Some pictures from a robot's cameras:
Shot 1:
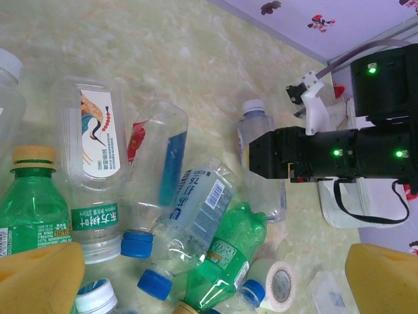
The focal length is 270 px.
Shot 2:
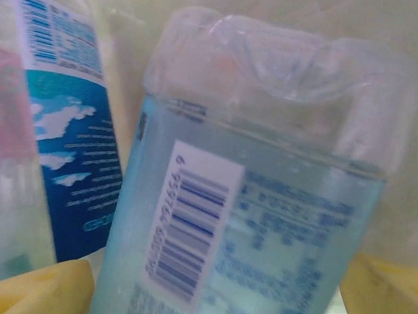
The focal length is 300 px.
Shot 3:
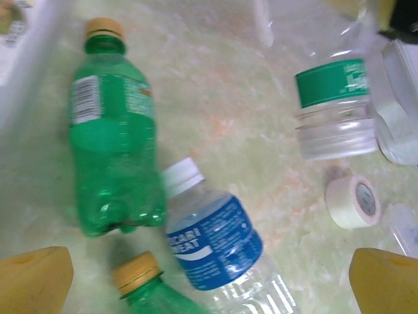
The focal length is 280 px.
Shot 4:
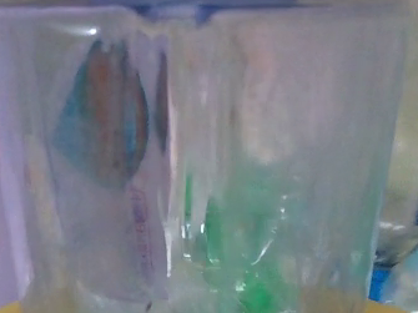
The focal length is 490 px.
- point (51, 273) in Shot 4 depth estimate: 6.0 cm
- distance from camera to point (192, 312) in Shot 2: 6.9 cm
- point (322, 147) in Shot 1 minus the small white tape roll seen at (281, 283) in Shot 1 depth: -7.6 cm
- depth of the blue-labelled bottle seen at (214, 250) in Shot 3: 18.5 cm
